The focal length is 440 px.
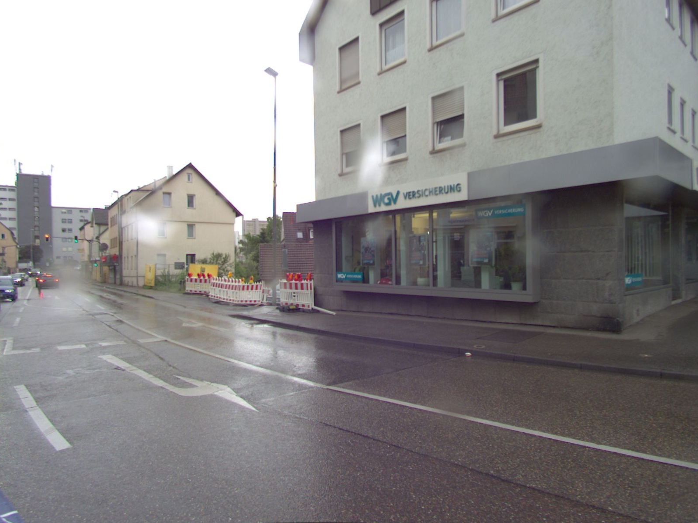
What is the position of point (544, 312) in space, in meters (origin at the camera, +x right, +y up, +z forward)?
(4.32, -1.09, 10.01)

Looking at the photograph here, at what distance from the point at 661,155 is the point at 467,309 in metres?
5.11

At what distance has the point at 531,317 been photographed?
33.4 ft

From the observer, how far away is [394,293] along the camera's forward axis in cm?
1268

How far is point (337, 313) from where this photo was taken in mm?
14549

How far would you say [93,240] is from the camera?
66.1 meters

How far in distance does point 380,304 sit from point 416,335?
147 inches

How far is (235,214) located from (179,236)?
629 cm

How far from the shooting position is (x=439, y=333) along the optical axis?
10.1 metres

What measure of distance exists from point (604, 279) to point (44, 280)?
4851 centimetres

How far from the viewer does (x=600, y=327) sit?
360 inches

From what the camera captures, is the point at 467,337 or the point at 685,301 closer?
the point at 467,337

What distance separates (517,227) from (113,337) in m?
13.8

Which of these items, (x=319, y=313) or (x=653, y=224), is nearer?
(x=319, y=313)

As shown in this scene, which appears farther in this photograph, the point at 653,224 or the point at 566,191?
the point at 653,224

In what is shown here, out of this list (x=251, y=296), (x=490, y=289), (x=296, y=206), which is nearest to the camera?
(x=490, y=289)

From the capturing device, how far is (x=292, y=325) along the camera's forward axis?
12060 millimetres

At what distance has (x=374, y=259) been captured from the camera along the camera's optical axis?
13.6 m

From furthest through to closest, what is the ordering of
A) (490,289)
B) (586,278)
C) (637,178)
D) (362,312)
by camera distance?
(362,312) → (490,289) → (586,278) → (637,178)

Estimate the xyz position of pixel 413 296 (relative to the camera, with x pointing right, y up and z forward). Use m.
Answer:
(1.83, -0.97, 12.69)

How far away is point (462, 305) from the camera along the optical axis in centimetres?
1146

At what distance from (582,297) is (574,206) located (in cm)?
186

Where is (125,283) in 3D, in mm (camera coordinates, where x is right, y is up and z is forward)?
(-23510, -2291, 44241)
